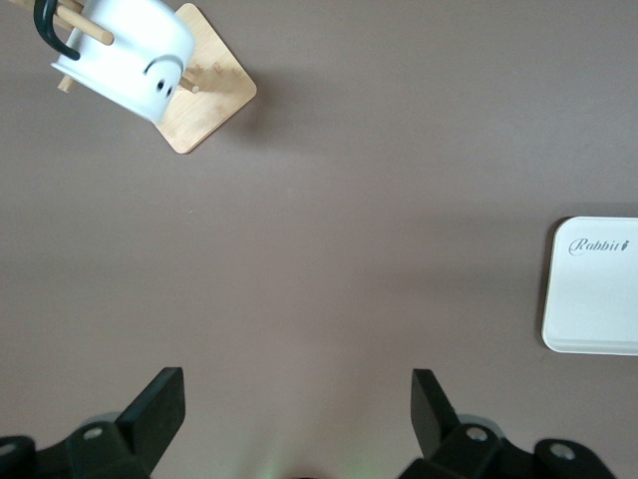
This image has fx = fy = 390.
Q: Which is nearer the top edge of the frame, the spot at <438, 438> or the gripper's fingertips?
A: The gripper's fingertips.
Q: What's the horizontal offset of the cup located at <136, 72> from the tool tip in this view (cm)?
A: Left by 14.3cm.
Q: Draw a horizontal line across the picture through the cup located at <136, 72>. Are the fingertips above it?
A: No.
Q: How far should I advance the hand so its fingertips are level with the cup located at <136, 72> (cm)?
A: 16.8cm.
